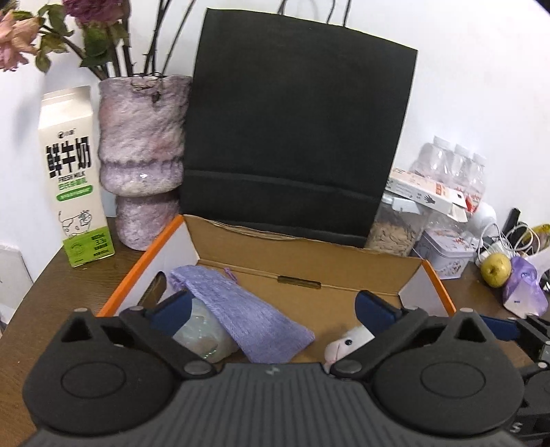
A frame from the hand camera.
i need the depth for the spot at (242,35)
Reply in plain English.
Estimated at 21.7 cm.
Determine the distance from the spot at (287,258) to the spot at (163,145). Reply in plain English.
Close to 20.3 cm.
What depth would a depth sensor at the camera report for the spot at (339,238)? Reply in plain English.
It's 34.3 cm away.
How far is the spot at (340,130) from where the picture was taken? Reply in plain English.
About 27.0 cm.
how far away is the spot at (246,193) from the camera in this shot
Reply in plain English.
Roughly 30.7 cm.
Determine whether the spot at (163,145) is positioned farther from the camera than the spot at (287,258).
No.
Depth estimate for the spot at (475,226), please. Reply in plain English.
Depth: 42.8 cm.
